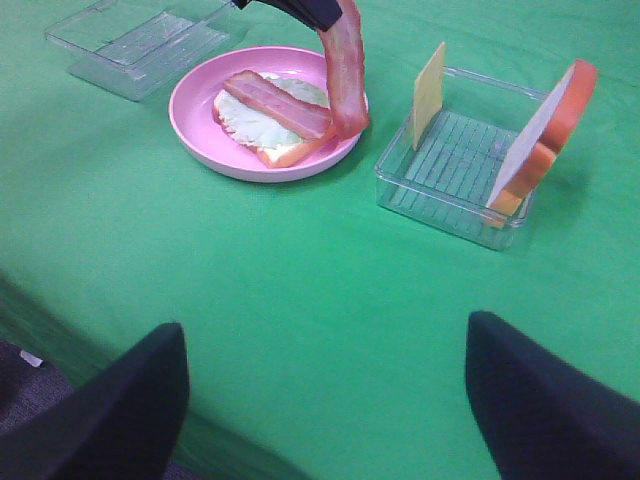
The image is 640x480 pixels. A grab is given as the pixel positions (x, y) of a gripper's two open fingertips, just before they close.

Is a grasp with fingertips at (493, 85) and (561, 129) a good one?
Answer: No

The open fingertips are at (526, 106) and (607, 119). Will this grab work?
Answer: Yes

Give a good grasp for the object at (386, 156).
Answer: [[542, 97], [596, 111]]

